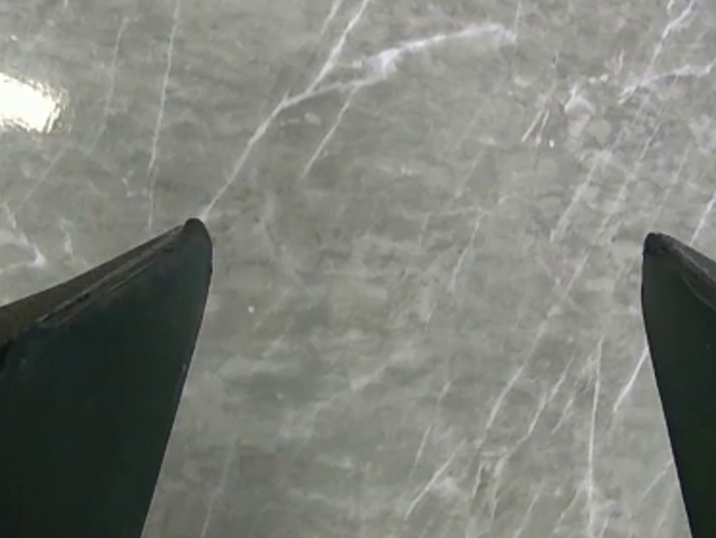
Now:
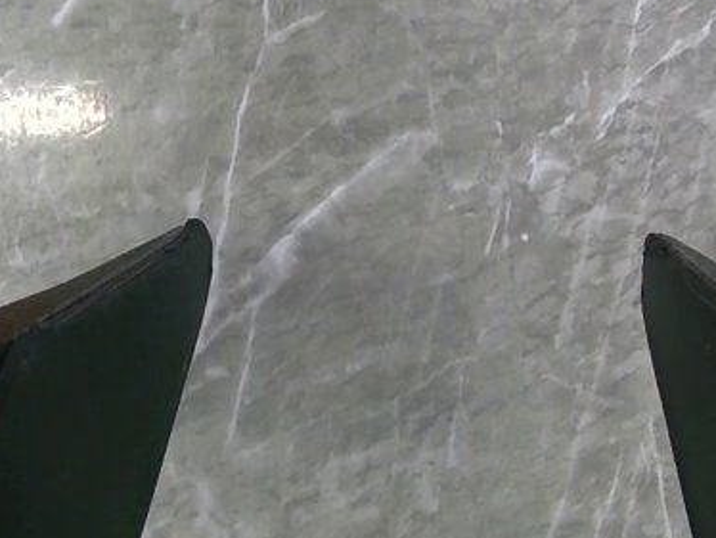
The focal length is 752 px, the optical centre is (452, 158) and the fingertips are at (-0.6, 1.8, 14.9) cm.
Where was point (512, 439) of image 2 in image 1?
[499, 295]
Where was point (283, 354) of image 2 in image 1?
[363, 132]
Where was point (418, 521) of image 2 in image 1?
[412, 322]
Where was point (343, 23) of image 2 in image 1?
out of view
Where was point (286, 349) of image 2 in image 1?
[366, 129]
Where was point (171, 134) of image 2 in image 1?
out of view
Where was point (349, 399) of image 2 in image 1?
[395, 194]
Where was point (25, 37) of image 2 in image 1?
out of view
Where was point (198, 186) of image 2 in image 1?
out of view
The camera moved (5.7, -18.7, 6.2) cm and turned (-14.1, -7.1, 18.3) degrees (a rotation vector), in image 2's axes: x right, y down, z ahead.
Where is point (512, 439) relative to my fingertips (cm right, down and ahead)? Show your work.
Match in image 1: (499, 295)
Lens distortion: small
With the camera's turn undone = (499, 295) rotated by (14.1, 7.1, -18.3) degrees = (603, 75)
Shift in y = 75 − 439 = -364 px
Pixels from centre = 75 − 158 = -83 px
Depth = (focal length × move down − pixels from centre × move ahead) ÷ shift = (752 × (-18.7) − (-83) × 6.2) ÷ (-364) = (-14062.4 − (-514.6)) ÷ (-364) = -13547.8 ÷ (-364) = 37.2 cm
Right of the camera = (x − centre x) × depth ÷ focal length = (512 − 452) × 37.2 ÷ 752 = 3.0 cm
Down from the camera = (y − centre y) × depth ÷ focal length = (439 − 158) × 37.2 ÷ 752 = 13.9 cm
Offset = (right, down, depth) − fingertips = (3.0, 13.9, 37.2) − (-0.6, 1.8, 14.9) = (3.6, 12.1, 22.3) cm
Between the fingers? no
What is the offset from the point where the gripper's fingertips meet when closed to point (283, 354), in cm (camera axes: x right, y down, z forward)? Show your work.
Match in image 1: (363, 132)
Lens distortion: small
With the camera's turn undone = (363, 132) rotated by (14.1, 7.1, -18.3) degrees = (420, -39)
Shift in y = -39 − 354 = -393 px
Pixels from centre = -39 − 158 = -197 px
Depth = (focal length × move down − pixels from centre × move ahead) ÷ shift = (752 × (-18.7) − (-197) × 6.2) ÷ (-393) = (-14062.4 − (-1221.4)) ÷ (-393) = -12841 ÷ (-393) = 32.7 cm
Right of the camera = (x − centre x) × depth ÷ focal length = (283 − 452) × 32.7 ÷ 752 = -7.3 cm
Down from the camera = (y − centre y) × depth ÷ focal length = (354 − 158) × 32.7 ÷ 752 = 8.5 cm
Offset = (right, down, depth) − fingertips = (-7.3, 8.5, 32.7) − (-0.6, 1.8, 14.9) = (-6.7, 6.7, 17.8) cm
Between the fingers? no
